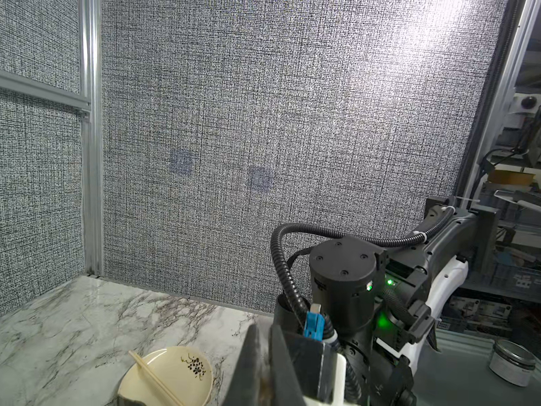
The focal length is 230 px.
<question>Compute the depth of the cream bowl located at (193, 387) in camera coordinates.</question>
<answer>36.6 cm</answer>
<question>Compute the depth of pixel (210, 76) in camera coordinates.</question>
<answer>58.6 cm</answer>
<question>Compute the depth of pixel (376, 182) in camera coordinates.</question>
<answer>60.1 cm</answer>
